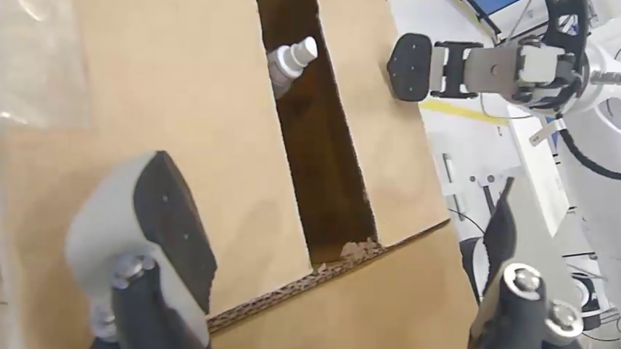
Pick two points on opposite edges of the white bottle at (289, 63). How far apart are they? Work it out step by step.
Physical size ≈ 2.6 cm
Endpoints: (274, 50), (301, 73)
Size in the image = √((301 − 274)² + (73 − 50)²) = 35 px
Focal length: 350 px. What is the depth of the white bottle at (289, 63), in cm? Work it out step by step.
Distance = focal length × physical size / size in the image = 350 × 2.6 / 35 = 26.0 cm
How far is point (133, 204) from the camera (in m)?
0.085
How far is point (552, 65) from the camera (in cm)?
22.4
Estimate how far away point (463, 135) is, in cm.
305.7
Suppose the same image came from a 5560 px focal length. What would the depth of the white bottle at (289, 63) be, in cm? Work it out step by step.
Distance = focal length × physical size / size in the image = 5560 × 2.6 / 35 = 413.0 cm
